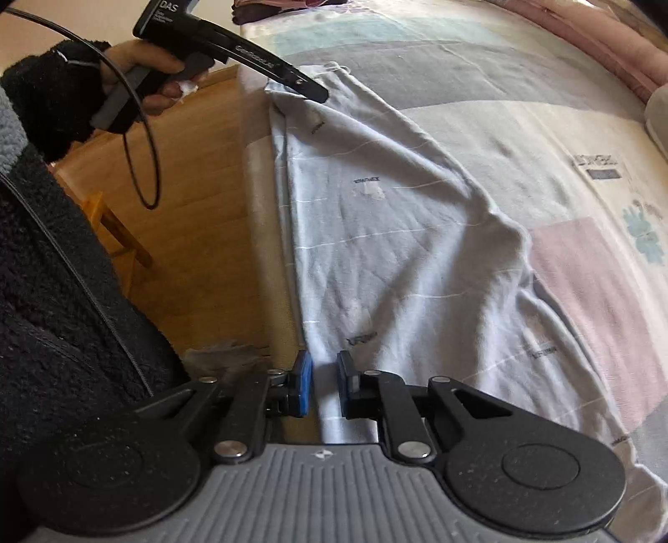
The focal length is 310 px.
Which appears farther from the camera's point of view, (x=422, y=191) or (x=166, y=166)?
(x=166, y=166)

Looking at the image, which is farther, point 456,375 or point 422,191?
point 422,191

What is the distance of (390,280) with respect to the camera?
7.24 inches

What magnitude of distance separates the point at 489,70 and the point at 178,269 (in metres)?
0.851

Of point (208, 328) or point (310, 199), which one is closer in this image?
point (310, 199)

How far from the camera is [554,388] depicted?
0.449 feet

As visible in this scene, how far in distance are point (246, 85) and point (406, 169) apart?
276 mm

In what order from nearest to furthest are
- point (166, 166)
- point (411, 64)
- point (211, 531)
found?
1. point (211, 531)
2. point (411, 64)
3. point (166, 166)

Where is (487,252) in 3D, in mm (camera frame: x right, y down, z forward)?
(106, -23, 182)

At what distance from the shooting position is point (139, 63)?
7.33 inches

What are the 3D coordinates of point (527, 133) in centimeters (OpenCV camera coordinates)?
(21.4, -16.3, 24.7)

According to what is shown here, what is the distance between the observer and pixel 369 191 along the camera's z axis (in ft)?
0.715

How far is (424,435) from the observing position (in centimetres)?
6.0

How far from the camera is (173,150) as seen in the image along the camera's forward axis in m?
1.076

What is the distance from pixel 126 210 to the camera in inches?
37.57

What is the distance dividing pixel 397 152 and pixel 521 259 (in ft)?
0.410

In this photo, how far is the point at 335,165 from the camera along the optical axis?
235 mm

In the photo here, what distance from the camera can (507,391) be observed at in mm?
143

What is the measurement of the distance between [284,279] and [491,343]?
13.2 cm

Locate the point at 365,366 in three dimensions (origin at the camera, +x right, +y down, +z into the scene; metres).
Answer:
(0.022, 0.042, 0.162)

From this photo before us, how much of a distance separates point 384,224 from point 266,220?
0.281 ft

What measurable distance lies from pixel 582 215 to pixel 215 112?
1.399 meters

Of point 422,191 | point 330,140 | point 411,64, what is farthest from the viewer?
point 411,64
